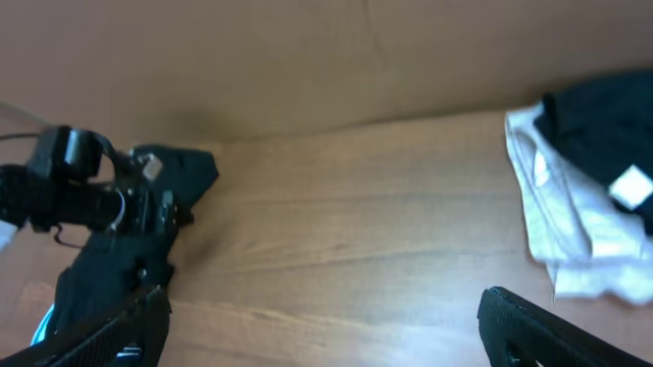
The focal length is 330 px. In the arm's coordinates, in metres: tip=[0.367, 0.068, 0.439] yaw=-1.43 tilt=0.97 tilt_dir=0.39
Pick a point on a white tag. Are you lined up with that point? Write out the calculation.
White tag: at (631, 188)
Spot straight below the gripper: (429, 349)
Gap right in the image ≈ 0.233 m
Gap up in the image ≈ 0.145 m
Image right, in the arm's axes = (cos(yaw), sin(yaw)) = (cos(-1.43), sin(-1.43)) = (0.140, -0.990)
Image up, in the arm's axes = (-sin(yaw), cos(yaw)) = (0.990, 0.140)
Move = gap right × image right + gap up × image up = 0.233 × (0.140, -0.990) + 0.145 × (0.990, 0.140) = (0.176, -0.210) m
Target = tip + move = (0.367, 0.068) + (0.176, -0.210) = (0.543, -0.142) m
Distance to move = √(0.176² + (-0.210)²) = 0.274 m
Lined up (within 0.02 m)? 0.274 ≥ 0.02, so no
